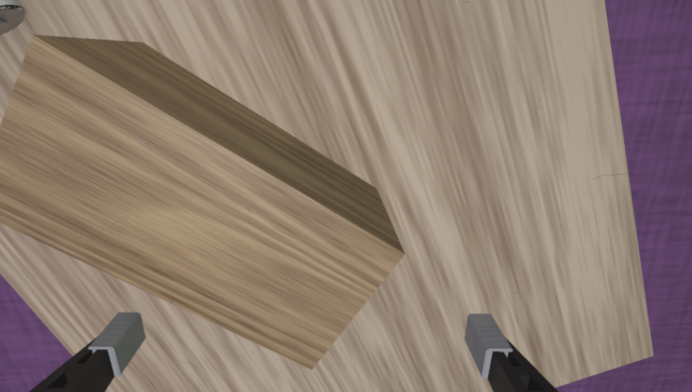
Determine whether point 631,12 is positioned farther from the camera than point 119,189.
yes
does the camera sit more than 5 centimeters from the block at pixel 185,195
yes
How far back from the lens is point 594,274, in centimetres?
19 centimeters or so.
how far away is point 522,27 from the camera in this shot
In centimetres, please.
Looks like 14 centimeters.
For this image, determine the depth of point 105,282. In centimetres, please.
Approximately 17 centimeters.
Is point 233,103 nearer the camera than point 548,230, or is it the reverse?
Point 233,103 is the nearer one.
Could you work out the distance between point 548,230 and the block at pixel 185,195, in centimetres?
I get 16 centimeters.
